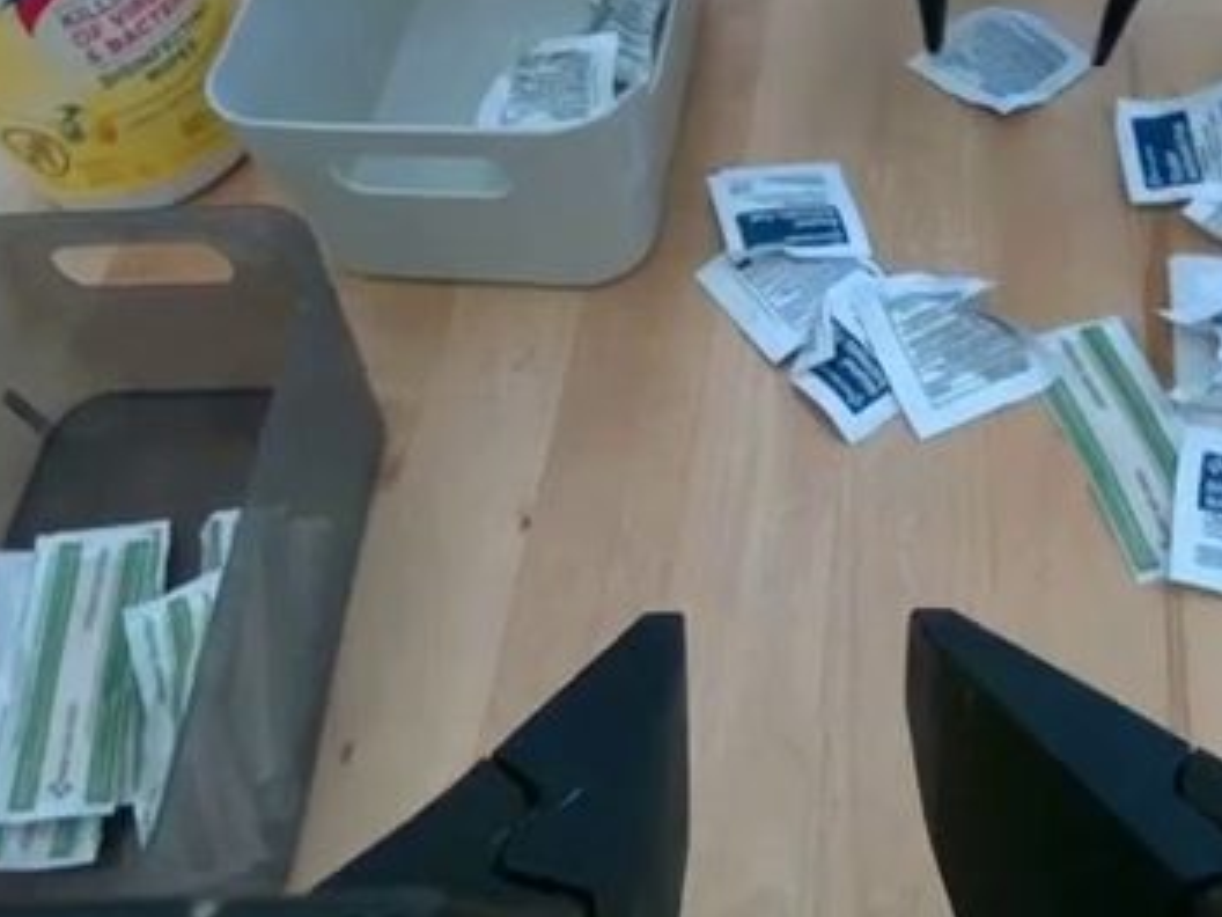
With the gripper camera view in mind, would the green-striped packet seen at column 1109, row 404 be narrower than 2 cm? Return JSON. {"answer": false}
The camera is staying still. Which way should the green-striped packet move so it's centred from side to side in the photo? Return JSON. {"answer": "left"}
